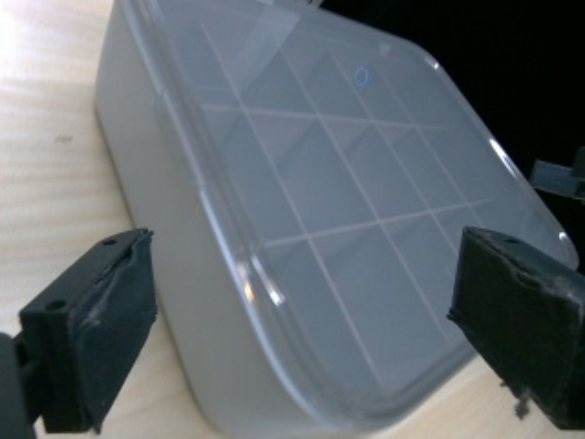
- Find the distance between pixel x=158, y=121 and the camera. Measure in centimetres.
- 15.8 cm
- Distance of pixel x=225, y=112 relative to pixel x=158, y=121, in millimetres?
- 53 mm
